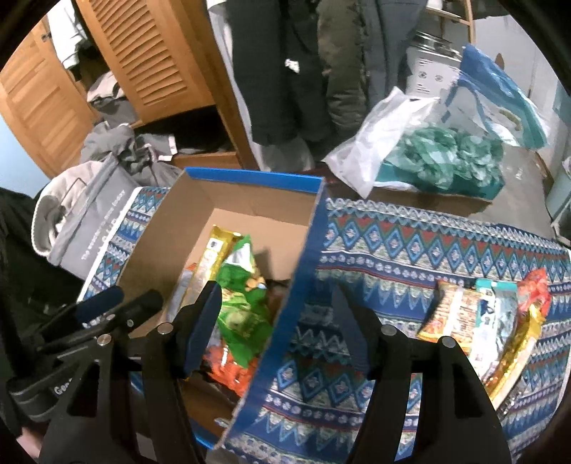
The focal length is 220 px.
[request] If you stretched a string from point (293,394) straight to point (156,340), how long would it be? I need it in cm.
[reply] 22.4
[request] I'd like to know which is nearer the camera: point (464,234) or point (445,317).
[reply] point (445,317)
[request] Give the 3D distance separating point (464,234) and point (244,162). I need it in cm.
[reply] 73.5
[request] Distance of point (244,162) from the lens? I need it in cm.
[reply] 79.9
